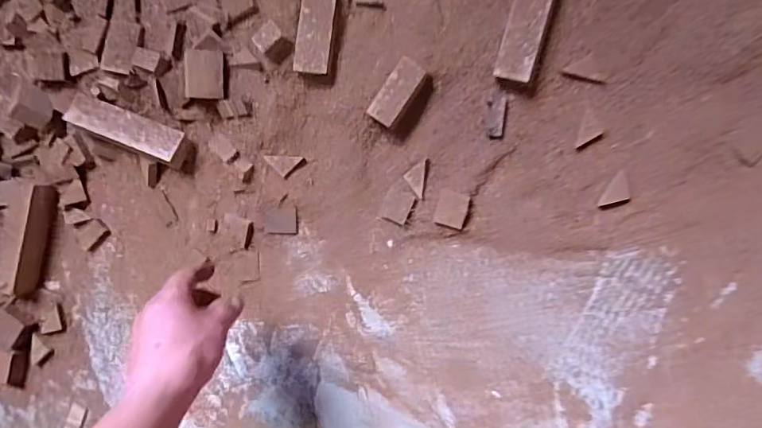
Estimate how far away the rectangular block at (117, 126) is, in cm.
56.5
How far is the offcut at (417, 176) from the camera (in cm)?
54.4
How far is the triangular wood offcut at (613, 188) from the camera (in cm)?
51.2
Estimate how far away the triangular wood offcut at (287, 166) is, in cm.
56.4
